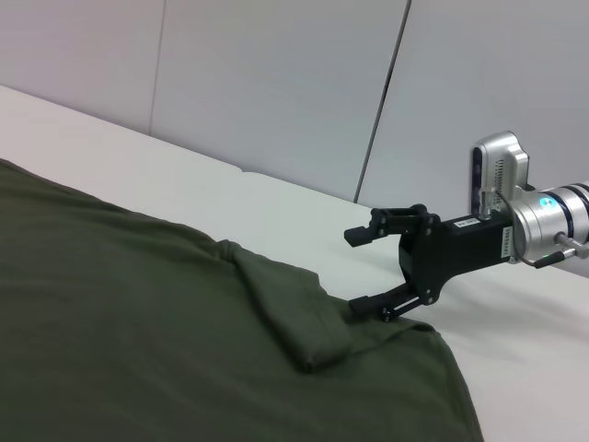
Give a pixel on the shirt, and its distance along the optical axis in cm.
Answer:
(139, 322), 42.3 cm

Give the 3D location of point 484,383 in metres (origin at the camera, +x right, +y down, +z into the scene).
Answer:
(0.156, 0.127, 0.451)

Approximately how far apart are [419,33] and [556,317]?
1.232 feet

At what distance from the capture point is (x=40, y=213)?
56.7 cm

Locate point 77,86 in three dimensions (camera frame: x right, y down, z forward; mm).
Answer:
(-358, -235, 962)

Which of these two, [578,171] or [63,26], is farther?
[63,26]

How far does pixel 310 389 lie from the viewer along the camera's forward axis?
1.288 ft

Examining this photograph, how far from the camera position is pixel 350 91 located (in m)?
0.768

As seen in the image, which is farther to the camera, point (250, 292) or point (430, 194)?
point (430, 194)

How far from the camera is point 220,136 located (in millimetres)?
877

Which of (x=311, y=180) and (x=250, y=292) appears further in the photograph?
(x=311, y=180)

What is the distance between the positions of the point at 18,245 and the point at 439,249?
1.201 ft

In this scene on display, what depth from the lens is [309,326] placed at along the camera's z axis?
1.510 feet

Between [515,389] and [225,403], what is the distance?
24.0cm

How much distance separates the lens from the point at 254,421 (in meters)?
0.352

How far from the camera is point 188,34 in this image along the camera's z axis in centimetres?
84.7

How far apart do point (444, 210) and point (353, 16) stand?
28.5cm

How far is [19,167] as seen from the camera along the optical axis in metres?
0.666

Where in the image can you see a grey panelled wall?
[277,83]
